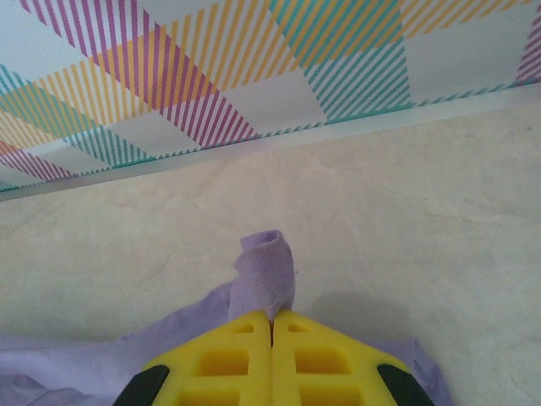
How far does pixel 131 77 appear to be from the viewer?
0.321 meters

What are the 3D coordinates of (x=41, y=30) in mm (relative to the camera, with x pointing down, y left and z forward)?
(-144, 186, 272)

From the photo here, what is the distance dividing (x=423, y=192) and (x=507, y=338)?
0.128 meters

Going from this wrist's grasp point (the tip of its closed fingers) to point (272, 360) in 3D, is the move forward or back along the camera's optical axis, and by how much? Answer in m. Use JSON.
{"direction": "back", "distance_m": 0.028}

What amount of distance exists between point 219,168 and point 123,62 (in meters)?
0.156

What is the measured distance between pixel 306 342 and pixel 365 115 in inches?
12.88

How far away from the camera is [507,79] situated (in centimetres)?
29.7

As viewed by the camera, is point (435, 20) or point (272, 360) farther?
point (435, 20)

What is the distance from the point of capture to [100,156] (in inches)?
19.29

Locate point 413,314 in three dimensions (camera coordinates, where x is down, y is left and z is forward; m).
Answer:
(0.090, -0.121, 0.271)

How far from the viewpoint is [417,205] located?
0.296 m

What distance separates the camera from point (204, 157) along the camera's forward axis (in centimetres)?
43.7

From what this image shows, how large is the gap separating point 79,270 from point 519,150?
1.746 ft

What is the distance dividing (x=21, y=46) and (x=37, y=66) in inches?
0.95

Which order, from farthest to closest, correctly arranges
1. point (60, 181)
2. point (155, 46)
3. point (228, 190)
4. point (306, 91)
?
point (60, 181) > point (228, 190) > point (306, 91) > point (155, 46)

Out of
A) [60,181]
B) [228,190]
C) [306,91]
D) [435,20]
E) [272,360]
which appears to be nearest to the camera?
[272,360]

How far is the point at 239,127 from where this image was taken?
396 millimetres

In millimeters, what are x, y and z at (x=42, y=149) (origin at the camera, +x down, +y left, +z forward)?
(-79, 324, 477)

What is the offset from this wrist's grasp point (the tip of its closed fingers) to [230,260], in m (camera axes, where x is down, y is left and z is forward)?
(0.027, 0.041, 0.269)

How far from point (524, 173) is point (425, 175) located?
7.3cm

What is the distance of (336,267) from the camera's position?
12.21 inches

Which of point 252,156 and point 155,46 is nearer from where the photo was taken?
point 155,46

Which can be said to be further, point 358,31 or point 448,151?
point 448,151

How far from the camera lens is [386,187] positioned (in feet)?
1.027

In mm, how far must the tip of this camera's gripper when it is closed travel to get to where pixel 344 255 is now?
229

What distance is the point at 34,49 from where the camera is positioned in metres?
0.293

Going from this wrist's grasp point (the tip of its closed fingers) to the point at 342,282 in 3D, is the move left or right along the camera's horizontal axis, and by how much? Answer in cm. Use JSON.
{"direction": "right", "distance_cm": 6.8}
